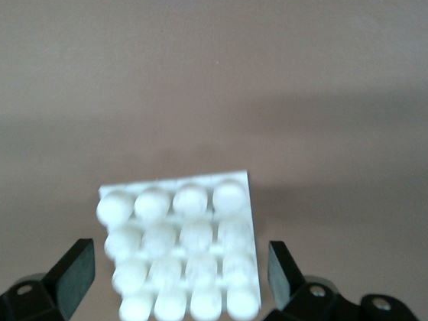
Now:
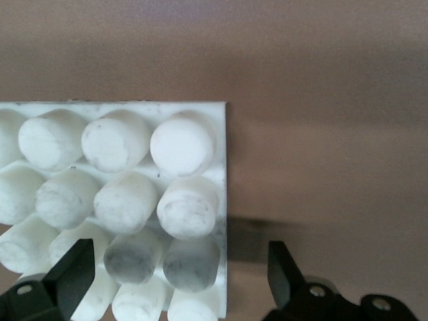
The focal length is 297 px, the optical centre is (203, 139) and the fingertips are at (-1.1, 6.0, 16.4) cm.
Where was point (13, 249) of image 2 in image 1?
[126, 278]
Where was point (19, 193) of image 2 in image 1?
[132, 239]
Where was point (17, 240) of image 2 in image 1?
[129, 270]
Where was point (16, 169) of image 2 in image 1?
[126, 224]
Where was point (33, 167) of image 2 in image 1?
[140, 222]
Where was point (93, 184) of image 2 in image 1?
[173, 228]
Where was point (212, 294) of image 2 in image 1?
[252, 287]
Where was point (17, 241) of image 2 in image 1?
[129, 270]
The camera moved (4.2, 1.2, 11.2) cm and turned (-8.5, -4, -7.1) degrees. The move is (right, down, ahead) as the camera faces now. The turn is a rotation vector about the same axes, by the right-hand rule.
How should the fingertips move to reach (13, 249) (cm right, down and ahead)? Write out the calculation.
Match in image 1: (126, 278)
Lens distortion: small
With the camera's turn undone = (126, 278) rotated by (8.5, 4, 7.1) degrees = (138, 217)
Disparity in x = 138 - 13 = 125 px
Pixels from centre = 138 - 203 = -65 px
Depth = (focal length * move right - pixels from centre * move ahead) / disparity = (297 * 4.2 - (-65) * 11.2) / 125 = (1247.4 - (-728)) / 125 = 1975.4 / 125 = 15.8 cm
Right of the camera: about -10.3 cm
Down from the camera: about 5.9 cm
Offset = (right, down, depth) - fingertips = (-10.3, 5.9, 15.8) - (-1.1, 6.0, 16.4) = (-9.2, -0.1, -0.6) cm
Between the fingers? no
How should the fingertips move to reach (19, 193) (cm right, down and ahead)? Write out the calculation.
Match in image 1: (132, 239)
Lens distortion: small
With the camera's turn undone = (132, 239) rotated by (8.5, 4, 7.1) degrees = (147, 183)
Disparity in x = 147 - 19 = 128 px
Pixels from centre = 147 - 203 = -56 px
Depth = (focal length * move right - pixels from centre * move ahead) / disparity = (297 * 4.2 - (-56) * 11.2) / 128 = (1247.4 - (-627.2)) / 128 = 1874.6 / 128 = 14.6 cm
Right of the camera = (x - centre x) * depth / focal length = (19 - 203) * 14.6 / 297 = -9.0 cm
Down from the camera = (y - centre y) * depth / focal length = (193 - 139) * 14.6 / 297 = 2.7 cm
Offset = (right, down, depth) - fingertips = (-9.0, 2.7, 14.6) - (-1.1, 6.0, 16.4) = (-7.9, -3.3, -1.8) cm
Between the fingers? no
